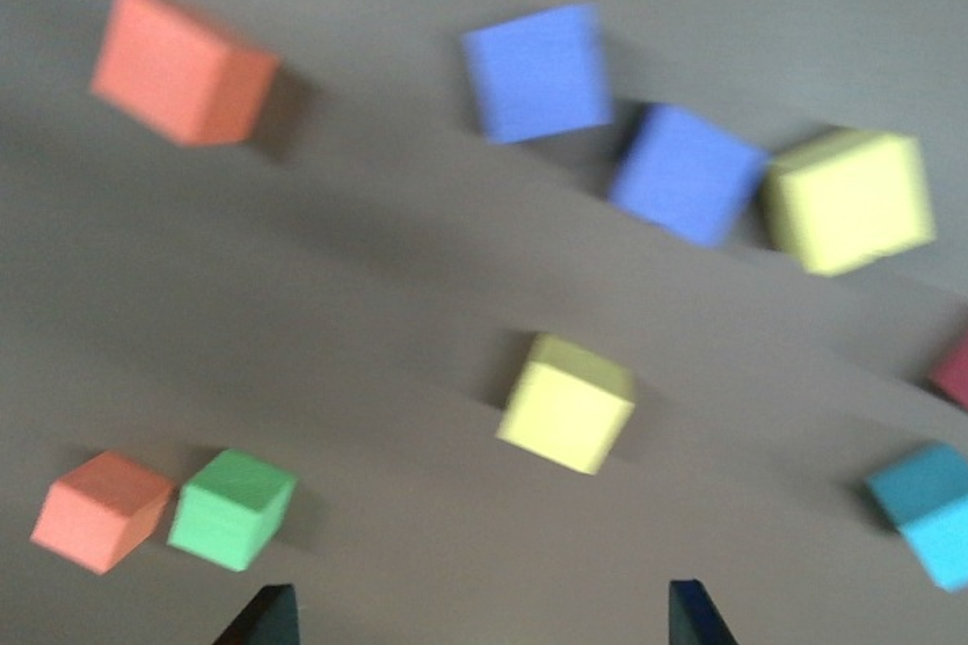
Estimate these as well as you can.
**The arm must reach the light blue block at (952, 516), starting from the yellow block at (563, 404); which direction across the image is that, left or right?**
Right

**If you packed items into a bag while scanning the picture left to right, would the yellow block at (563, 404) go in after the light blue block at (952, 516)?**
No

